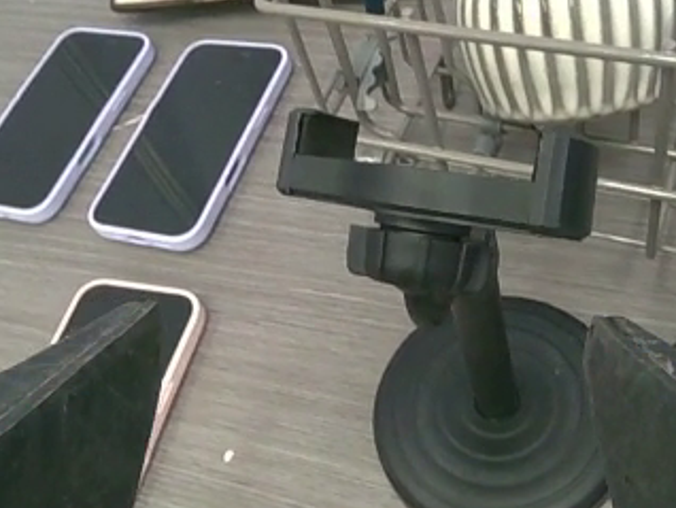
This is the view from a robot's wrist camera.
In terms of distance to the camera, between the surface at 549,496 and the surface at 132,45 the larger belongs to the surface at 132,45.
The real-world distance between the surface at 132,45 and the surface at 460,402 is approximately 34 cm.
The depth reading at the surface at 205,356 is 42 cm.
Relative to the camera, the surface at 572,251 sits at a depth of 40 cm.
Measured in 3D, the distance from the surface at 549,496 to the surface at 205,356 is 18 cm.
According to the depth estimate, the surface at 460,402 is 36 cm from the camera.
